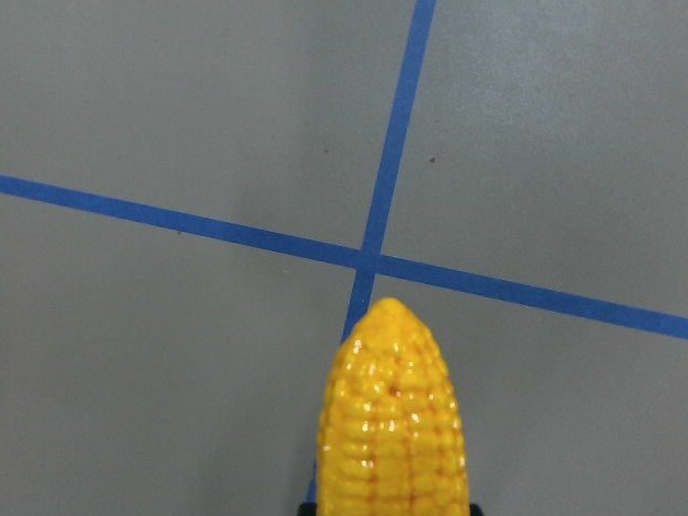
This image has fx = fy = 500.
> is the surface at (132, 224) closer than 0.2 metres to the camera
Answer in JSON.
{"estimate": false}
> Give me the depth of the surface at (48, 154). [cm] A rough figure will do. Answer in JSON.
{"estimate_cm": 28}
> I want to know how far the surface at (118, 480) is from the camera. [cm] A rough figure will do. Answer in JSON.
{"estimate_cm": 27}
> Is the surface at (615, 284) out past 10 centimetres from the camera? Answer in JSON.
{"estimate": true}
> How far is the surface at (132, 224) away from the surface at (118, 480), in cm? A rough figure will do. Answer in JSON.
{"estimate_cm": 14}
